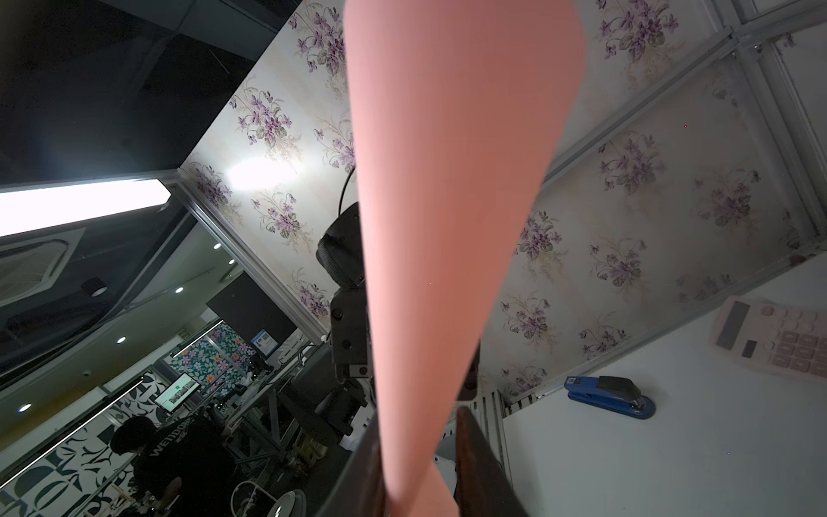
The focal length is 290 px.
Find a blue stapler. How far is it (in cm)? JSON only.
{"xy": [613, 393], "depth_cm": 52.8}
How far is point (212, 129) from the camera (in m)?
0.666
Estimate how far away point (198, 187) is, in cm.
71.7
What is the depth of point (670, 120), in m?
0.553
